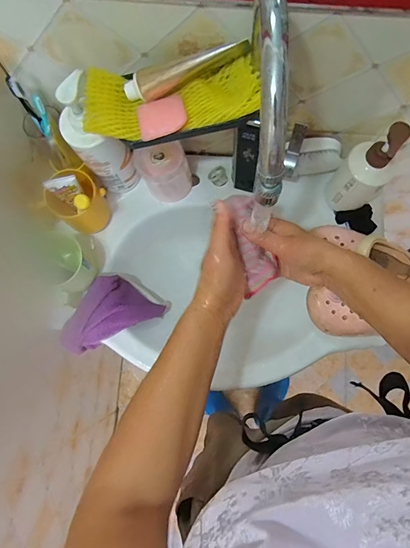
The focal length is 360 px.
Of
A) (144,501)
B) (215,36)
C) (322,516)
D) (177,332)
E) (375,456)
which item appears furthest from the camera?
(215,36)

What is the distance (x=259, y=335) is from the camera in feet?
2.227

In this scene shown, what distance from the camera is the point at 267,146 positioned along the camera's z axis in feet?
0.965

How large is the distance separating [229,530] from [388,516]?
94 millimetres

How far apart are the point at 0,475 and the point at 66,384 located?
27.3 cm

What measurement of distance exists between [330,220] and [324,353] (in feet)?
0.786

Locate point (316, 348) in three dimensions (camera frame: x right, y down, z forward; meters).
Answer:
(0.195, 0.131, 0.637)

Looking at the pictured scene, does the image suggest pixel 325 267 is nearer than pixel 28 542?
Yes

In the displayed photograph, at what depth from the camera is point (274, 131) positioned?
0.288 m

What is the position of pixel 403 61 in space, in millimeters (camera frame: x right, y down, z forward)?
(249, -266, 457)

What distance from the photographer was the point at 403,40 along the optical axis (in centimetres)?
42.4

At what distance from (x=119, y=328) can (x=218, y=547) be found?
436 millimetres

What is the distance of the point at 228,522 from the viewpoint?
238 mm

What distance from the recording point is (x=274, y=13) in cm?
27.1

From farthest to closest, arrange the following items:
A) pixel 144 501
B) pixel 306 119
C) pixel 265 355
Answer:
1. pixel 265 355
2. pixel 306 119
3. pixel 144 501

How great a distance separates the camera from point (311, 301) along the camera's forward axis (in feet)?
2.005

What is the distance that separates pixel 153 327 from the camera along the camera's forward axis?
678 mm

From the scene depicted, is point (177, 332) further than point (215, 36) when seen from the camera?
No

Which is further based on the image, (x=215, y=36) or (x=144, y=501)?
(x=215, y=36)

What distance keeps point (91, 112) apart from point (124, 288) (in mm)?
320

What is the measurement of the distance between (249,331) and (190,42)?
472 mm

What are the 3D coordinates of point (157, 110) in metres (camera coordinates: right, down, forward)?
(-0.059, -0.203, 0.454)

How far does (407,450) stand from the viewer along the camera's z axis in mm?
263
